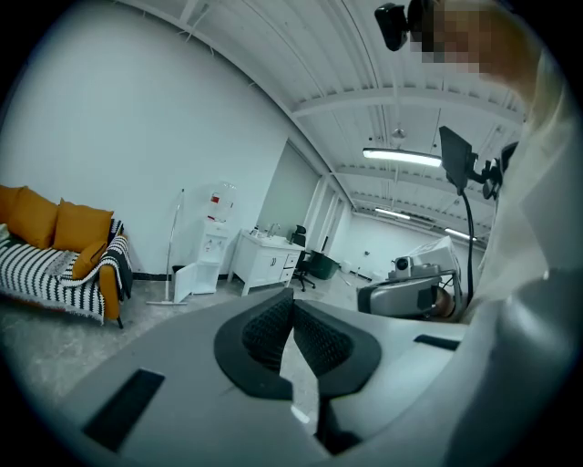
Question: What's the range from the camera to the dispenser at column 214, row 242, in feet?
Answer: 4.5 ft

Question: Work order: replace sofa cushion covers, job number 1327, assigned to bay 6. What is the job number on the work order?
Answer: The job number is 1327.

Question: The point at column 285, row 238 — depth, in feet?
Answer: 9.3 ft

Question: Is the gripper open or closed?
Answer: The gripper looks closed or nearly closed, with its two fingertips meeting in the middle.

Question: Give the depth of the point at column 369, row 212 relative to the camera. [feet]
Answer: 16.1 ft

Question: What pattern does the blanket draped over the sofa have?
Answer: The blanket has black and white stripes.

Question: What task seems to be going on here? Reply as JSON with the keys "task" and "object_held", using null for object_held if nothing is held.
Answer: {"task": "unclear; a person is standing beside the gripper in a large room, with no handling of an object visible", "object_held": null}

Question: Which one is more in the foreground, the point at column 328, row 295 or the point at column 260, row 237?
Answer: the point at column 260, row 237

